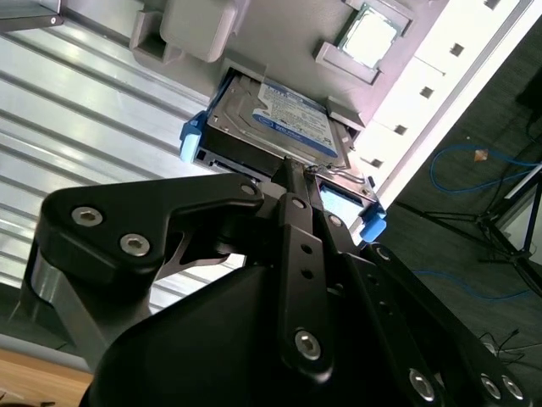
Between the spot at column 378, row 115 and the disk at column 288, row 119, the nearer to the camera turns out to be the disk at column 288, row 119.
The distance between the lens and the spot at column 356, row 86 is 29.3cm.
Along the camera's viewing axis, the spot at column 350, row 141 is 25.0cm out.
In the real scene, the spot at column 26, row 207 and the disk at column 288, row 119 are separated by 34.1cm, point to point.
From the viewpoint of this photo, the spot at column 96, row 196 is 8.0cm away.
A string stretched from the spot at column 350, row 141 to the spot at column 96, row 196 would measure 20.3cm.
